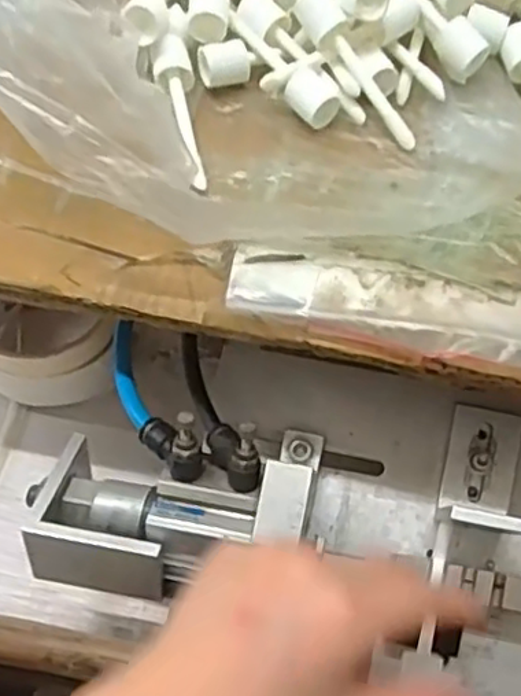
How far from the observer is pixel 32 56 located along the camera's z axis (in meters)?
0.294

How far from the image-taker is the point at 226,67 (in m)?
0.387

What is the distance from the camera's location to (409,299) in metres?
0.310

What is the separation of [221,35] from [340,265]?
0.139 m

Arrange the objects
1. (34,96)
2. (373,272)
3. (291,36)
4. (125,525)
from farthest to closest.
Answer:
(291,36), (125,525), (373,272), (34,96)

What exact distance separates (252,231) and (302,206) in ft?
0.107

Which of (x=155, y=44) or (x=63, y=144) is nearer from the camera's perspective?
(x=63, y=144)

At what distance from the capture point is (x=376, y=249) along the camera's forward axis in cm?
33.7

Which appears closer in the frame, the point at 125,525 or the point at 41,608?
the point at 125,525

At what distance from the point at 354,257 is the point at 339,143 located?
0.074 meters

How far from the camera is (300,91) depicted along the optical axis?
37.2 cm

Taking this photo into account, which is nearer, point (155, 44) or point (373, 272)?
point (373, 272)

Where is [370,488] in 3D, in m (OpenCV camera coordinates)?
(0.056, 0.072, 0.390)

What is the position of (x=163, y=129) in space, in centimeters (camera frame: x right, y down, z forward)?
(-3.7, -8.5, 32.7)

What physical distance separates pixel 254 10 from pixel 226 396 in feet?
0.612

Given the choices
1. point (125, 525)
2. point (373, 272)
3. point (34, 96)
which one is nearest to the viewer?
point (34, 96)

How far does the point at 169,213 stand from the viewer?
1.051 ft

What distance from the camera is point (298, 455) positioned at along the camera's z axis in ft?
1.247

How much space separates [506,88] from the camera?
1.266 ft

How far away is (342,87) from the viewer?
377mm

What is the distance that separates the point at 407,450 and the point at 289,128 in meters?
0.167

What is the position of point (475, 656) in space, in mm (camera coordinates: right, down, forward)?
(106, 153, 365)

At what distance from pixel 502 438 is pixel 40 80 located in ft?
0.845
